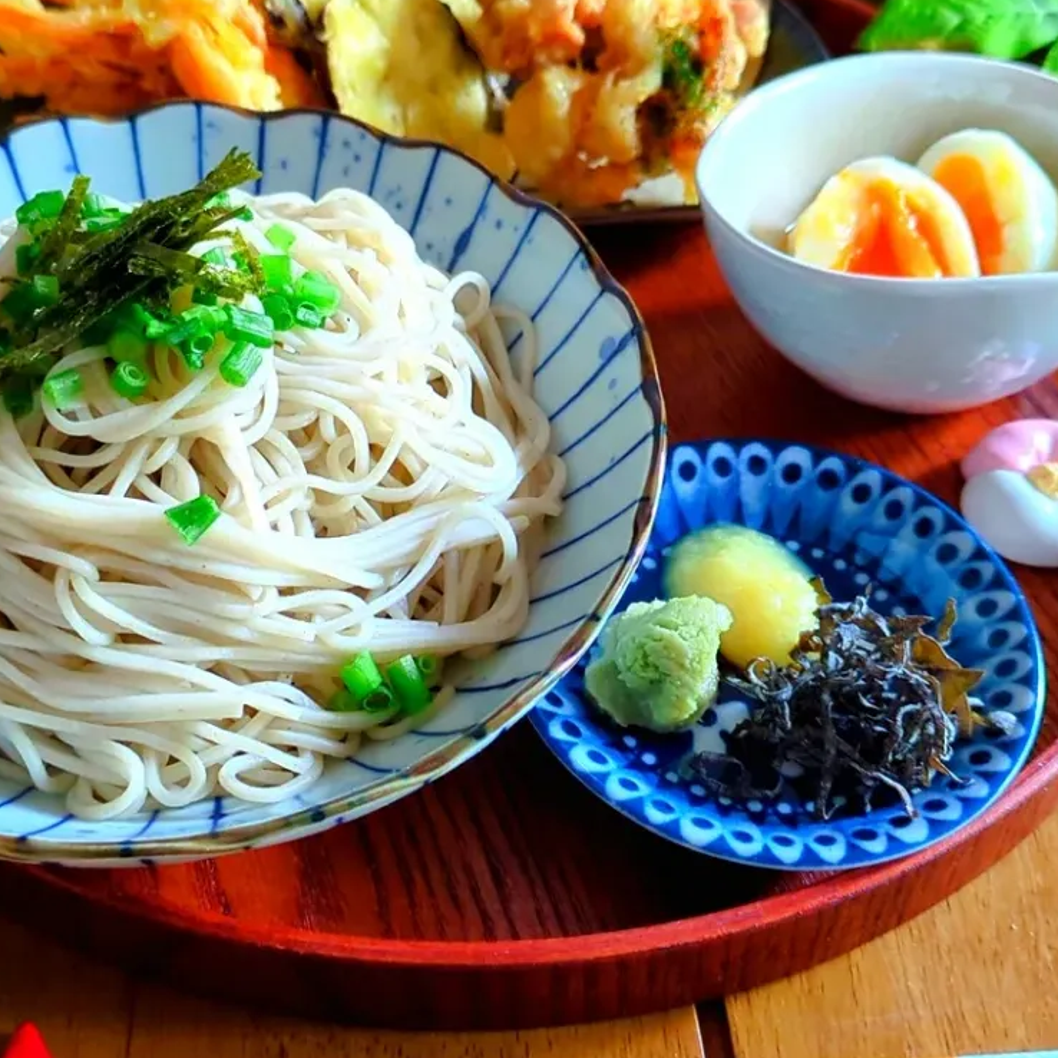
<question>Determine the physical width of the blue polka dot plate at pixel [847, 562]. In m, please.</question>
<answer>0.093 metres</answer>
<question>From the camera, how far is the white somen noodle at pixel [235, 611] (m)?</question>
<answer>0.400 metres</answer>
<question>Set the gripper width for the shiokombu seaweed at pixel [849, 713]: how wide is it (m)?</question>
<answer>0.060 metres</answer>
